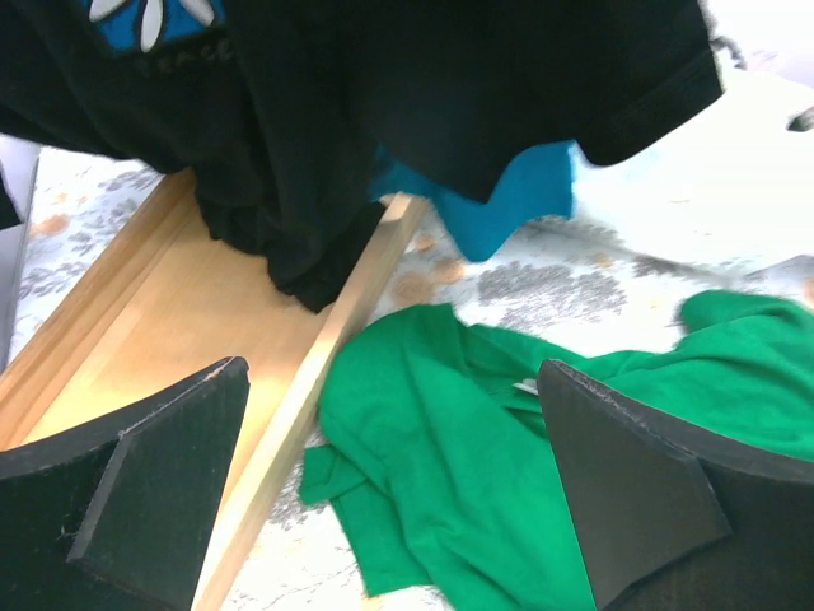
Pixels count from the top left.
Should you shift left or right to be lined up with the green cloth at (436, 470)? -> right
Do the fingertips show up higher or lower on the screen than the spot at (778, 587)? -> higher
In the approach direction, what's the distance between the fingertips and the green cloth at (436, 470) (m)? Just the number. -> 0.057
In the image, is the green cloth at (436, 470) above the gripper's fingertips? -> no
